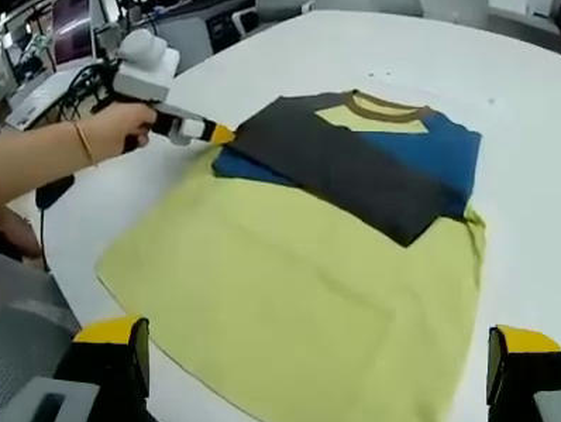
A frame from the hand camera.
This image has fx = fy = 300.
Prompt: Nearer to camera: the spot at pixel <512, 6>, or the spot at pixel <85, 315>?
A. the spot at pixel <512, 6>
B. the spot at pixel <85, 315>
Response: B. the spot at pixel <85, 315>

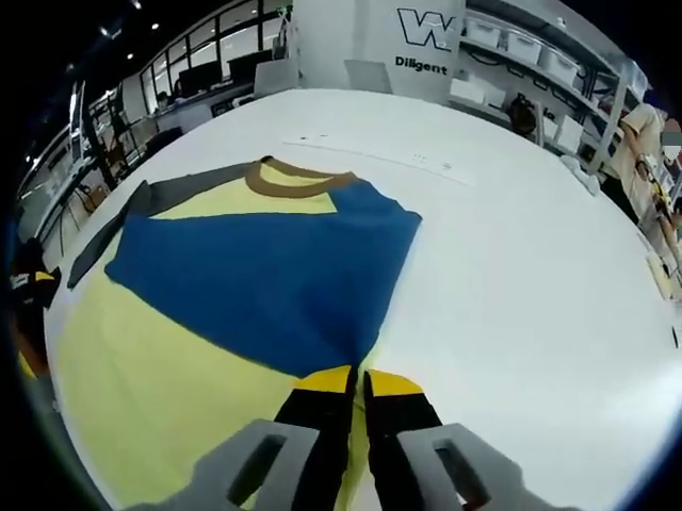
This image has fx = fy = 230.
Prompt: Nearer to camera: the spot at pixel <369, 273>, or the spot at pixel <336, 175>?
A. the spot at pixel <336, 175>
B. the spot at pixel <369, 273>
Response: B. the spot at pixel <369, 273>

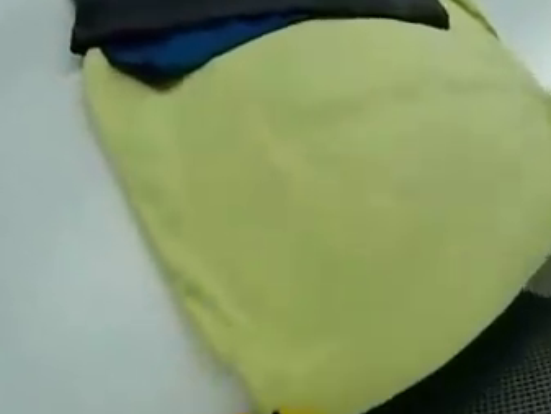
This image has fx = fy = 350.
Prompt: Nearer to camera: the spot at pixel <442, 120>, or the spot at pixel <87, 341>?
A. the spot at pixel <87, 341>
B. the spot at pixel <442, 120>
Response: A. the spot at pixel <87, 341>

